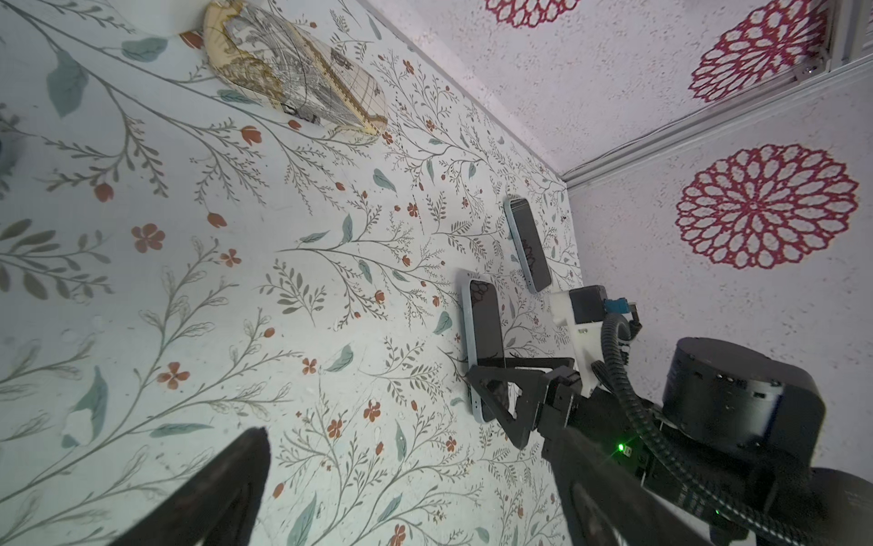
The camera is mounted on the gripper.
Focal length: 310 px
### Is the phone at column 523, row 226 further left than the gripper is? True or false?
false

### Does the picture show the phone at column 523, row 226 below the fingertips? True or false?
False.

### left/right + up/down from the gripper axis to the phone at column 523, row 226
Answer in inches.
Move the gripper 6.8 in right and 2.9 in down.

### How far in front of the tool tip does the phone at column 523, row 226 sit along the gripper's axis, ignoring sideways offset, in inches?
16.0 in from the fingertips.

